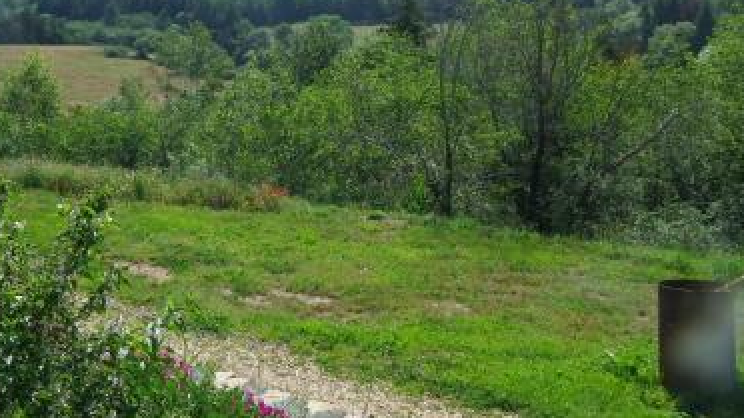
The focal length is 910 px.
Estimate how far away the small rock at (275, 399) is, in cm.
839.8
